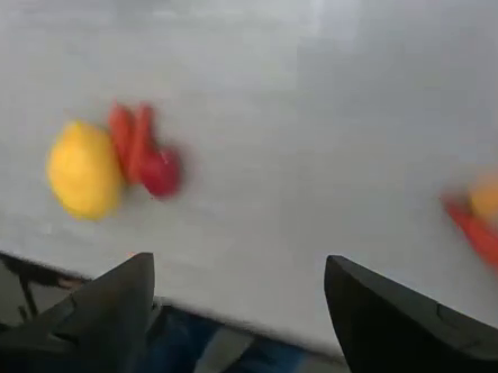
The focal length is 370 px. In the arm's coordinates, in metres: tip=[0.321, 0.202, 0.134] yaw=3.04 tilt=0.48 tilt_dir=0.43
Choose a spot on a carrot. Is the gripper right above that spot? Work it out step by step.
Carrot: pixel (128, 137)
Where the gripper would land: (321, 120)
Offset right in the picture: about -0.124 m
Offset up in the picture: about -0.027 m
Picture right, in the arm's axes = (cos(yaw), sin(yaw)) = (cos(3.04), sin(3.04)) = (-0.995, 0.101)
Picture up, in the arm's axes = (-sin(yaw), cos(yaw)) = (-0.101, -0.995)
Move = offset right * picture right + offset up * picture up = -0.124 * (-0.995, 0.101) + (-0.027) * (-0.101, -0.995) = (0.126, 0.014) m
Goal = tip + move = (0.321, 0.202) + (0.126, 0.014) = (0.447, 0.216) m
Distance to move = sqrt(0.126^2 + 0.014^2) = 0.127 m
Lined up (within 0.02 m)? 0.127 >= 0.02, so no
